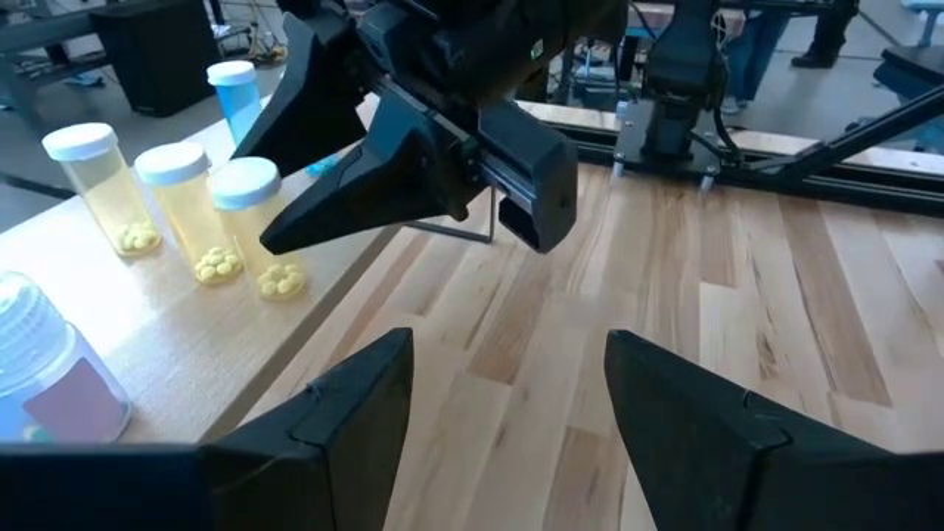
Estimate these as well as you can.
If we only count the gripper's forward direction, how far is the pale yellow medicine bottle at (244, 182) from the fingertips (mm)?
Estimated 88 mm.
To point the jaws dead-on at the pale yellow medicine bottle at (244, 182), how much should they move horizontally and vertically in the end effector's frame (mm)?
Move 100 mm left and 24 mm up.
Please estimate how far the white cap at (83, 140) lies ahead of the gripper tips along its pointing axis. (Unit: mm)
121 mm in the pointing direction.
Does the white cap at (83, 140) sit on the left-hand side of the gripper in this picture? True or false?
true
